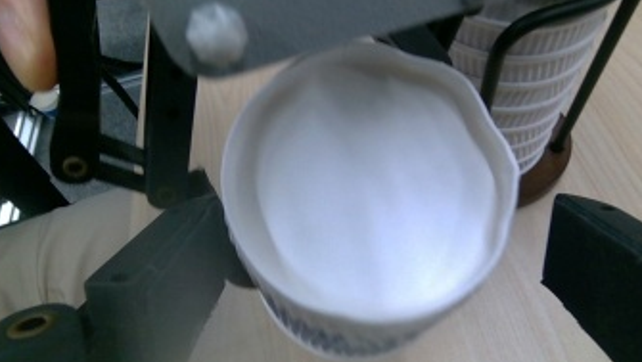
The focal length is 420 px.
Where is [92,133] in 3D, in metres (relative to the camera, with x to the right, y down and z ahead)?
(-0.053, -0.011, 0.100)

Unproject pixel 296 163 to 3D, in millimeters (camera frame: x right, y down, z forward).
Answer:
(-5, -4, 91)

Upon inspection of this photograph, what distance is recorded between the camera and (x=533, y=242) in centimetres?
22.7

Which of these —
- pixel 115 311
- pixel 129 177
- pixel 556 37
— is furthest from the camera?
pixel 556 37

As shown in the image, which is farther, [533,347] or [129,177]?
[533,347]

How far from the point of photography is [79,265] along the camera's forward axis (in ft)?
1.165

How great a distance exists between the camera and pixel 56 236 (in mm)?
372

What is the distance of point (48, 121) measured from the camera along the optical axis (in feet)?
4.398

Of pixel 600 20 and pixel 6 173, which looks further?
pixel 6 173

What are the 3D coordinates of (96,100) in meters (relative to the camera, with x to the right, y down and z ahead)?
(-0.050, -0.018, 0.096)

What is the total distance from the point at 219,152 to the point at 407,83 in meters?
0.228

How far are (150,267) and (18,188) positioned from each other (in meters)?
0.470

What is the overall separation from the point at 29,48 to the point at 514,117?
0.181m

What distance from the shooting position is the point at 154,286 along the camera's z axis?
67mm

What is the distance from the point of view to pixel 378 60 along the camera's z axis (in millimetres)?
91

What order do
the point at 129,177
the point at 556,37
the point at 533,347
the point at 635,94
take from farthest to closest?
the point at 635,94, the point at 533,347, the point at 556,37, the point at 129,177

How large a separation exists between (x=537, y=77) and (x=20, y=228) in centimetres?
43.0

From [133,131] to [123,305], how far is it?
1.318m

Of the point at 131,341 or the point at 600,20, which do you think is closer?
the point at 131,341

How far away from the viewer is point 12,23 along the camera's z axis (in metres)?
0.084

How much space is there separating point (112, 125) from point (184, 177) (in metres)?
1.331

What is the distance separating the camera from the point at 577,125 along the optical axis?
26.2cm

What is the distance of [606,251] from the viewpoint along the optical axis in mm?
75
